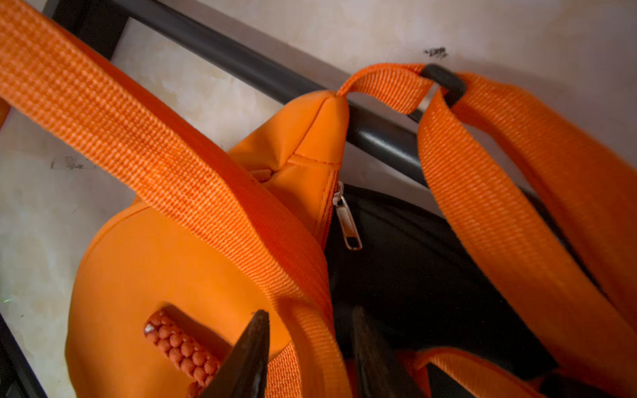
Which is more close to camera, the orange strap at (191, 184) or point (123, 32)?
The orange strap at (191, 184)
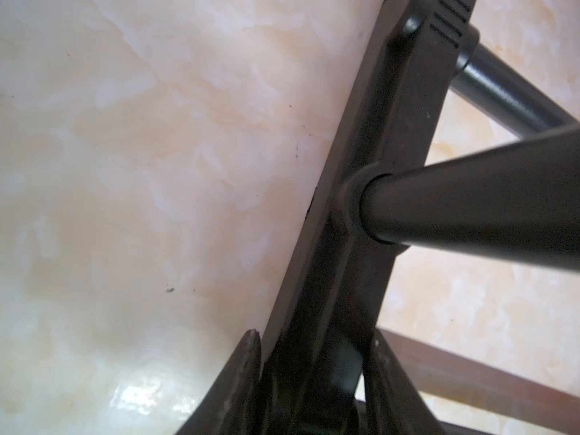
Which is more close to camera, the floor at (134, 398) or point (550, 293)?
The floor at (134, 398)
